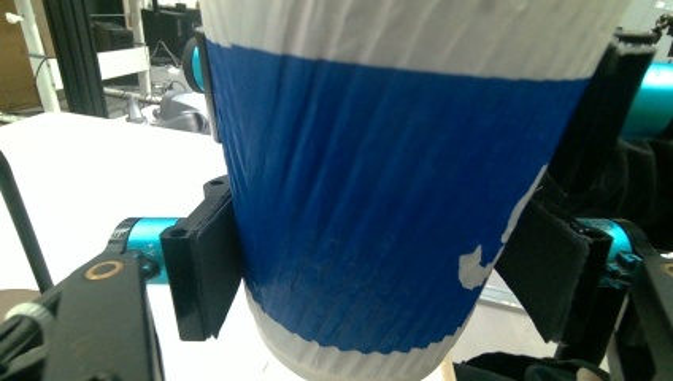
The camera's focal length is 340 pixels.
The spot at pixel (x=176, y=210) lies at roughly 341 mm from the camera.
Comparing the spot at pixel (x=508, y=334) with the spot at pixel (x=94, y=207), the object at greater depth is the spot at pixel (x=508, y=334).
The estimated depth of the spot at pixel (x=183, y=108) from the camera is 1749 mm.
